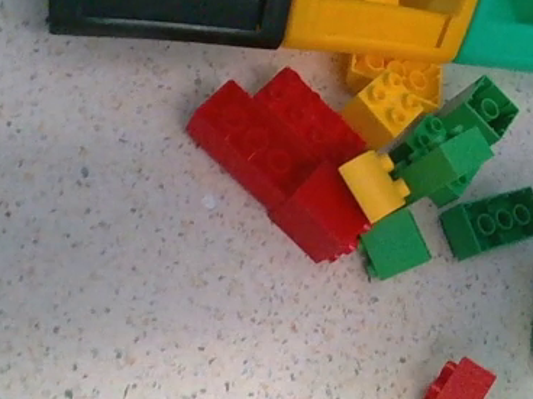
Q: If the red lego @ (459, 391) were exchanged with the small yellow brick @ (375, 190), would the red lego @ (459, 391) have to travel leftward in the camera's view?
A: yes
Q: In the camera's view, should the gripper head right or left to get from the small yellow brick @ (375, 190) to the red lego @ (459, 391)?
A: right
